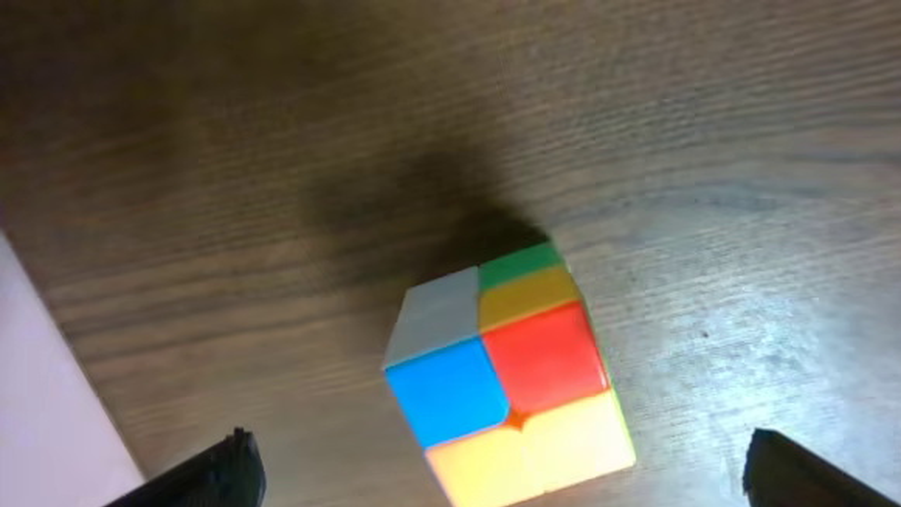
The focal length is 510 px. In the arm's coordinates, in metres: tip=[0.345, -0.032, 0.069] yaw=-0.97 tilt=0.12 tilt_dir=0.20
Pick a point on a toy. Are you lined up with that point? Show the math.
Toy: pixel (498, 379)
Where the gripper would land: (486, 386)
Gap right in the picture ≈ 0.003 m
Gap up in the picture ≈ 0.001 m
Picture right, in the arm's axes = (cos(yaw), sin(yaw)) = (cos(-0.97), sin(-0.97)) = (0.565, -0.825)
Picture up, in the arm's axes = (-sin(yaw), cos(yaw)) = (0.825, 0.565)
Move = gap right × picture right + gap up × picture up = 0.003 × (0.565, -0.825) + 0.001 × (0.825, 0.565) = (0.003, -0.002) m
Goal = tip + move = (0.345, -0.032) + (0.003, -0.002) = (0.348, -0.034) m
Length of the move = √(0.003² + (-0.002)²) = 0.004 m
Lined up (within 0.02 m)? 0.004 < 0.02, so yes
